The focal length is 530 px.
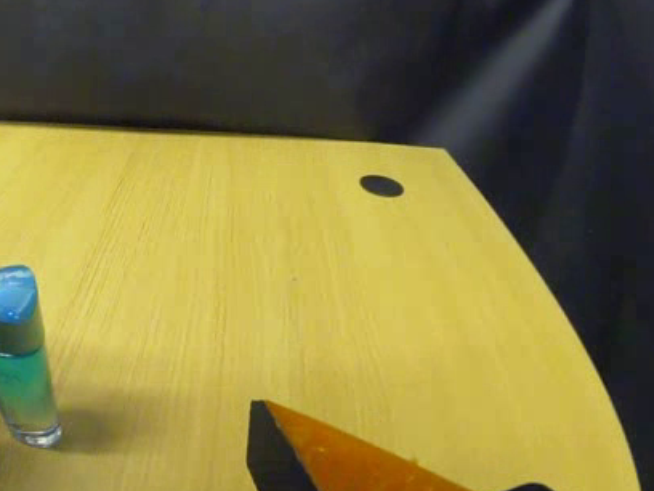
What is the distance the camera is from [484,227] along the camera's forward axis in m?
0.58

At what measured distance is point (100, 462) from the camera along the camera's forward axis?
26.3cm

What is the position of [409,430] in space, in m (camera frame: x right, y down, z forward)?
(0.067, 0.140, 0.332)

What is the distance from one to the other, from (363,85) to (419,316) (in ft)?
1.33

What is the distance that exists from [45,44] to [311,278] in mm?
499

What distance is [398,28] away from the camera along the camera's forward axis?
0.66 metres

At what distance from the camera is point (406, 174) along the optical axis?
26.28 inches

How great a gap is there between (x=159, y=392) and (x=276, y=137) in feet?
1.58

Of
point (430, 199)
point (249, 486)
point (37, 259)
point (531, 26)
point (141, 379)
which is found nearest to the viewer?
point (249, 486)

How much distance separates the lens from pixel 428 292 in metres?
0.47

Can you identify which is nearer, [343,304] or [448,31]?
[343,304]

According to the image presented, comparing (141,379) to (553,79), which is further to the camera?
(553,79)

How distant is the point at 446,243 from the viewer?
1.774 feet

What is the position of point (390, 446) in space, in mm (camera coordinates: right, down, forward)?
(53, 147, 317)

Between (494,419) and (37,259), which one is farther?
(37,259)

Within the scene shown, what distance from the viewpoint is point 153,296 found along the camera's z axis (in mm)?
401

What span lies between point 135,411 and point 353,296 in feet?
0.70

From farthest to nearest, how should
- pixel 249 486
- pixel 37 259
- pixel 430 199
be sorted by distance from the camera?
pixel 430 199 → pixel 37 259 → pixel 249 486

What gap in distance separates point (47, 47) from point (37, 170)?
21.1 cm

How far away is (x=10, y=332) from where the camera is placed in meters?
0.19

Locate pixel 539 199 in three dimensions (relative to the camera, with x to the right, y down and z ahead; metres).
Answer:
(0.396, -0.077, 0.874)

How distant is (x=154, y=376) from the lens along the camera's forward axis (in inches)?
13.09

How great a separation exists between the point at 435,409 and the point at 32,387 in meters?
0.27
